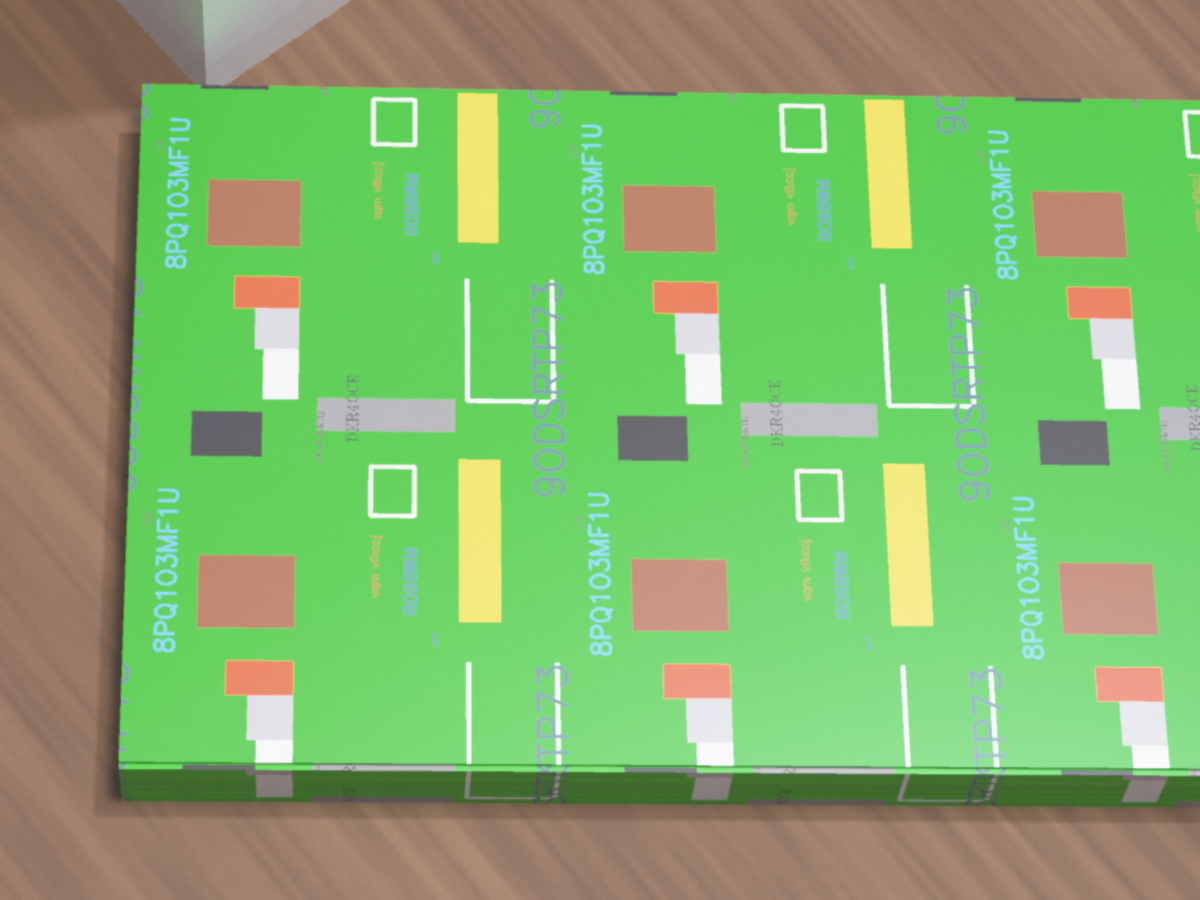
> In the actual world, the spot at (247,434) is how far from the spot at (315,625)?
Roughly 4.1cm
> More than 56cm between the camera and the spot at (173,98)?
Yes
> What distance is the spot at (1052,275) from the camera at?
Roughly 82.8cm
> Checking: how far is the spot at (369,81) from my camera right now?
Roughly 85.8cm
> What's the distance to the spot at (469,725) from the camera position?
Roughly 77.9cm
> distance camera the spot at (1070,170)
Roughly 83.9cm
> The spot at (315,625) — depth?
Roughly 78.6cm
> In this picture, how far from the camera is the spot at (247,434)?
Roughly 80.3cm
